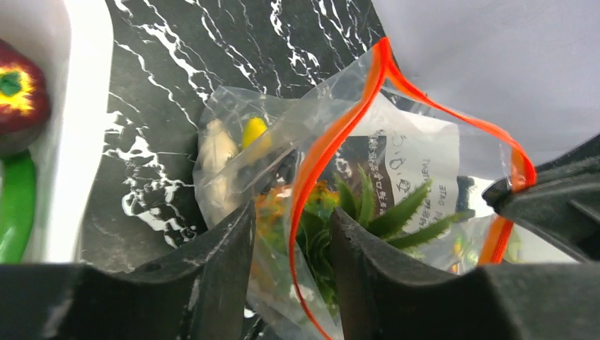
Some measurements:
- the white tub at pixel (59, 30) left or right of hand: Left
